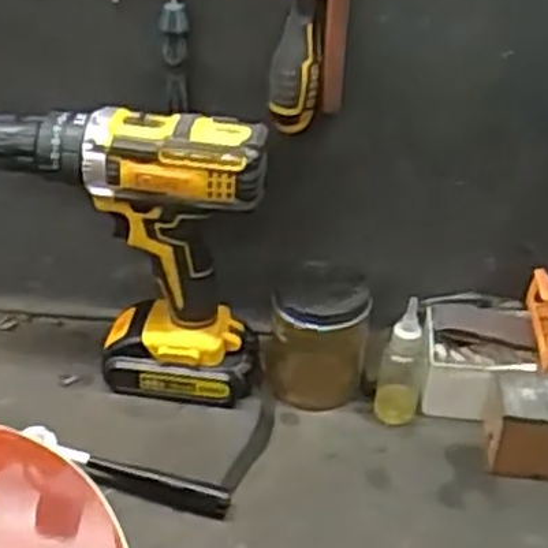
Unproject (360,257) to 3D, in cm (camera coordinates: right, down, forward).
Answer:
(6.4, -1.1, 71.3)

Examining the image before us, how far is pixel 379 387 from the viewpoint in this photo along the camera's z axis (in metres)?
0.689

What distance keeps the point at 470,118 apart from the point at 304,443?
0.819 feet

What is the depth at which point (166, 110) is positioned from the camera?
62.3 centimetres

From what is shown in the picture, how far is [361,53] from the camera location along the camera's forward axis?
0.614 meters

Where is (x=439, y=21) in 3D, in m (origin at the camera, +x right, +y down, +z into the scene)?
(0.102, -0.156, 0.602)

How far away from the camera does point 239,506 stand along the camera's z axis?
59.9cm

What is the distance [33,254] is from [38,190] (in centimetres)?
6.6

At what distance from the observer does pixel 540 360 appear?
0.657m

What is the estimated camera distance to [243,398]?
0.693 meters

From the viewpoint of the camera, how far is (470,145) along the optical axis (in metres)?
0.651

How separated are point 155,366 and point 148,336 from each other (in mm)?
23

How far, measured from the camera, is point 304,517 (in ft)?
1.971

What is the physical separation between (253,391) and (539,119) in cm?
27.4

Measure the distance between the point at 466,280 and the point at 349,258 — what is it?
0.297 feet

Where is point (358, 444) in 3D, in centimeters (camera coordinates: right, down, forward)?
(6.0, 12.2, 65.6)

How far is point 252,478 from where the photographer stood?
62.0 cm
